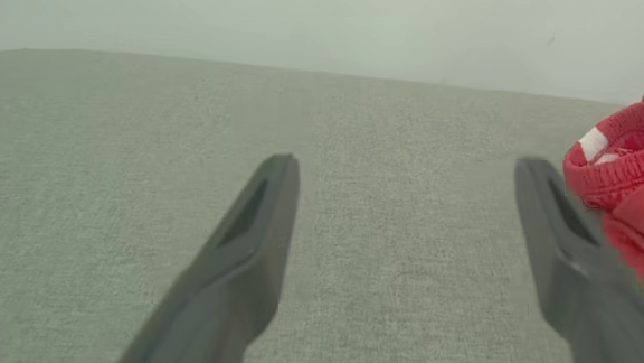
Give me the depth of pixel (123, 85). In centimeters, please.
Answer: 41.8 centimeters.
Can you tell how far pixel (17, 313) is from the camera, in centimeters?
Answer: 23.7 centimeters.
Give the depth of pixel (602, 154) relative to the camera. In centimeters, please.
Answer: 30.0 centimeters.
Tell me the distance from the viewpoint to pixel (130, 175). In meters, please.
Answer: 0.315 meters.
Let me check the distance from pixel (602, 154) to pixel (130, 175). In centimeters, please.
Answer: 27.1 centimeters.
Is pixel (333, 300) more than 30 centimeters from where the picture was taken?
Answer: No.
